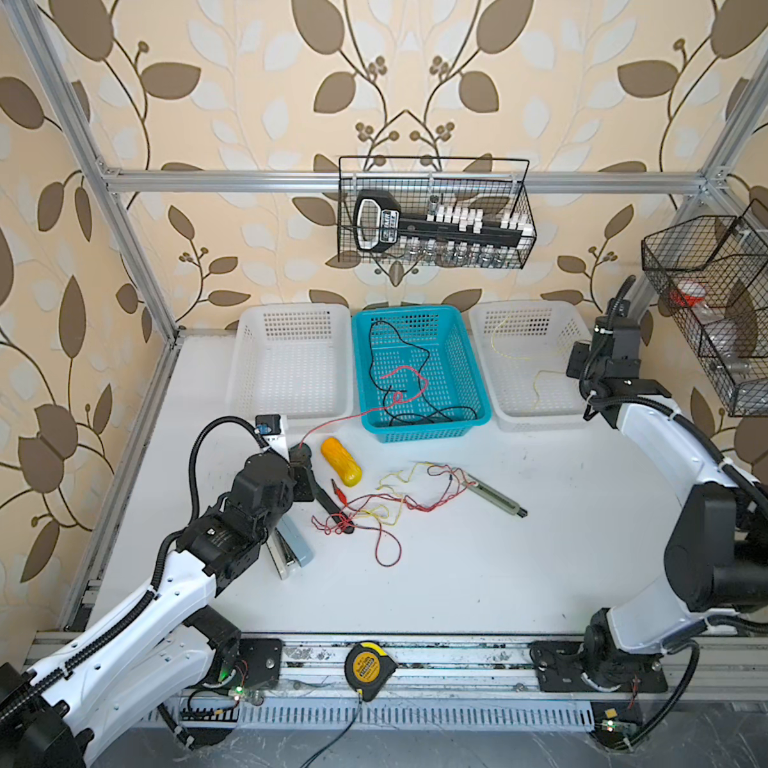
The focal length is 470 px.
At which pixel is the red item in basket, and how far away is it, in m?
(677, 297), 0.831 m
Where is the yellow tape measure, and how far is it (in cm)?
(366, 665), 72.3 cm
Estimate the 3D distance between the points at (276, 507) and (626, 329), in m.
0.55
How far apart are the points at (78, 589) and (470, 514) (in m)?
0.75
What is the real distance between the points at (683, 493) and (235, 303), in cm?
100.5
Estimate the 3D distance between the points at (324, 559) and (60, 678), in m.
0.48
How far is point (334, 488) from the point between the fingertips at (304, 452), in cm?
16.9
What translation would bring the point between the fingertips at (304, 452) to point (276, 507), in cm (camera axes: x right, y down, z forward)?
-1.3, 4.4, -18.9
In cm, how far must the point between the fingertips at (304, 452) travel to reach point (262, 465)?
20.7
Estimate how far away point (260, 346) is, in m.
1.18
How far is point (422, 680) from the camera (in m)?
0.74
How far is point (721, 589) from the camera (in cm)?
45.8
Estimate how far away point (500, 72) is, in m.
0.80
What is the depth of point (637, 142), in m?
0.88
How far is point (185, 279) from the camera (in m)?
1.14
